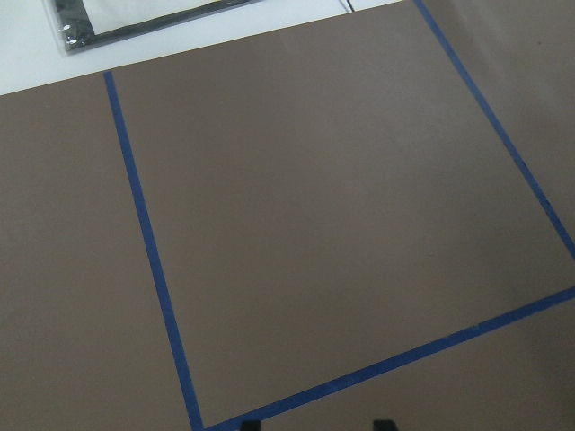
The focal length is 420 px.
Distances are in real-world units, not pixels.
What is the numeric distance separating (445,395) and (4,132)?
514 millimetres

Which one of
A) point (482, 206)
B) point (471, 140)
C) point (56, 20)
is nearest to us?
point (482, 206)

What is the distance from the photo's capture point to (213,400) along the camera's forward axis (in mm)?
360

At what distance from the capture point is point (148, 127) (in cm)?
45.6

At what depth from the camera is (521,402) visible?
14.55 inches

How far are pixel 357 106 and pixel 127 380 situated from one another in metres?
0.366

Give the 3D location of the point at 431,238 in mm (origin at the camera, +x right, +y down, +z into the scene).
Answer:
(146, 21, 424)

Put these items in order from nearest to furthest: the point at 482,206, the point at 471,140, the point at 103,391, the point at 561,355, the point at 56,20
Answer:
the point at 103,391 → the point at 561,355 → the point at 482,206 → the point at 471,140 → the point at 56,20

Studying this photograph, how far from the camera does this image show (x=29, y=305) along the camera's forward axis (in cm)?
38.2

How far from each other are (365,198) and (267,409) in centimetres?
22.4

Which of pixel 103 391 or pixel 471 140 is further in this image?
pixel 471 140

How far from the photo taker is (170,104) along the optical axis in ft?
1.536

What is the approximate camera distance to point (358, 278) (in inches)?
15.94

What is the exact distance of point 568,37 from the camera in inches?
21.02

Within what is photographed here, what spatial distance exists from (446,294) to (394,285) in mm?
51

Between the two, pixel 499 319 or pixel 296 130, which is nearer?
pixel 499 319

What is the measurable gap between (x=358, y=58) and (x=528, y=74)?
210 millimetres

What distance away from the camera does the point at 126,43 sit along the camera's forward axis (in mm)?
620

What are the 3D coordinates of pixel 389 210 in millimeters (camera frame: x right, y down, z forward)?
(105, -8, 433)

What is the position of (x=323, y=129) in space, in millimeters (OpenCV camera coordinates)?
(40, -98, 465)

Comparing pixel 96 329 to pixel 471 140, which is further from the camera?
pixel 471 140

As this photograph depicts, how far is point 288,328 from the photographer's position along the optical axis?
38.5cm

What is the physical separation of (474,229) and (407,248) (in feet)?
0.247
